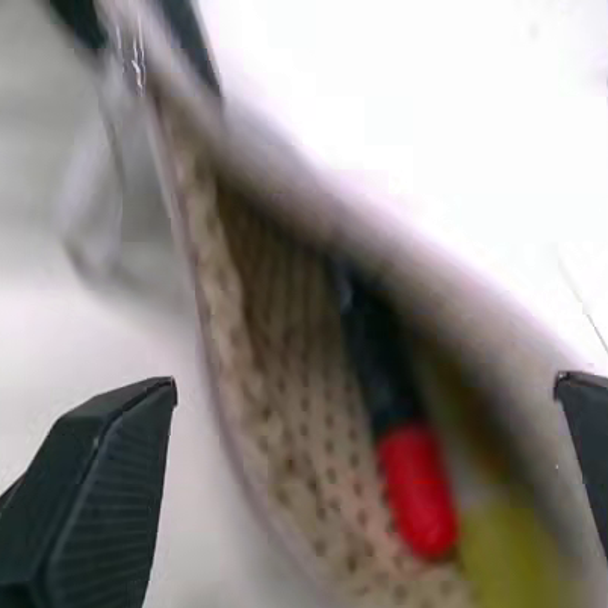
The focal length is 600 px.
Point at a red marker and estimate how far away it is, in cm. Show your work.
Position in the image: (409, 449)
Edges: (369, 416), (419, 403)
Apparent size = √((419 − 369)² + (416 − 403)²) = 52 px
Real size ≈ 1.8 cm
Depth = focal length × real size / apparent size = 600 × 1.8 / 52 = 20.8 cm
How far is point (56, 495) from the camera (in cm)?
6.4
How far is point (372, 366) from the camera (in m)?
0.211
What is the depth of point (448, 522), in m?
0.187
